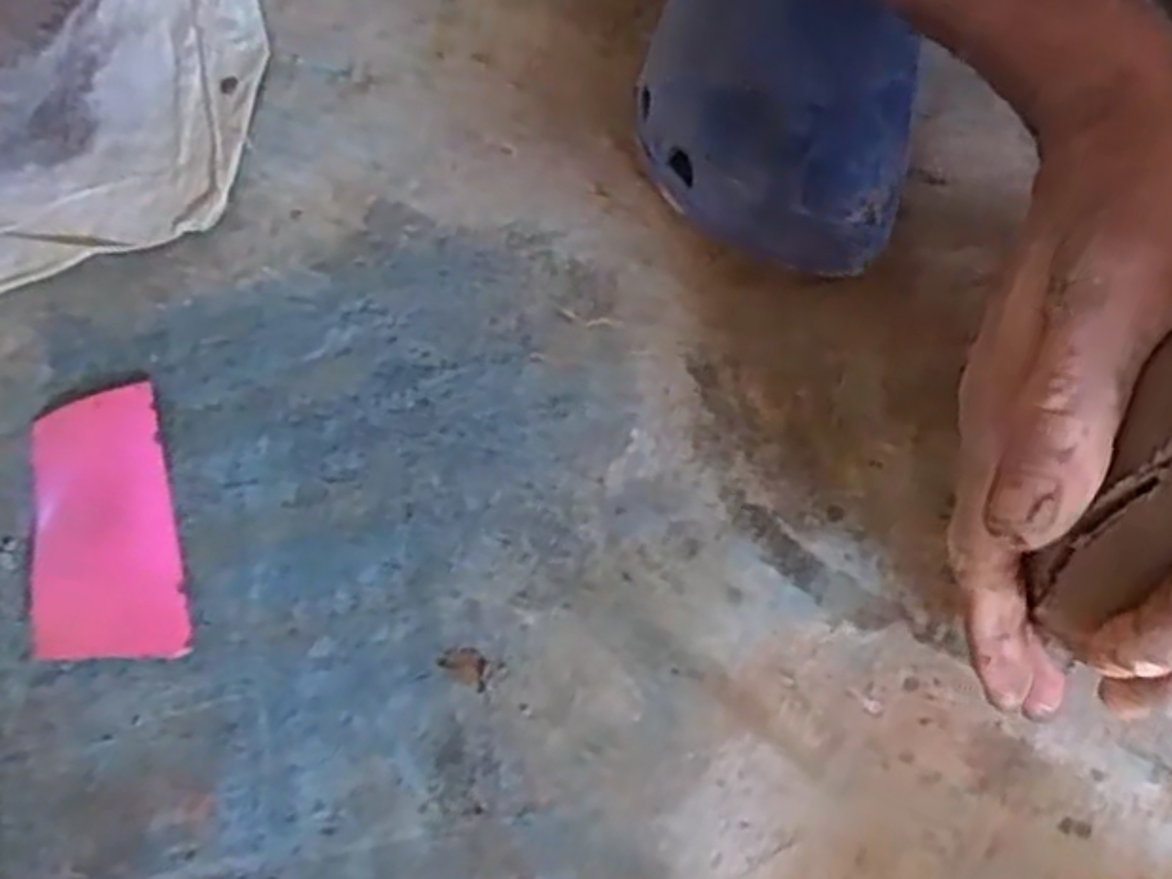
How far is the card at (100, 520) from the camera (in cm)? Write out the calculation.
Endpoints: (107, 387), (112, 659)
True size ≈ 9.6 cm
Apparent size = √((112 - 107)² + (659 - 387)²) = 272 px
Focal length ≈ 1070 px
Distance from the camera = focal length · true size / apparent size = 1070 · 9.6 / 272 = 37.8 cm
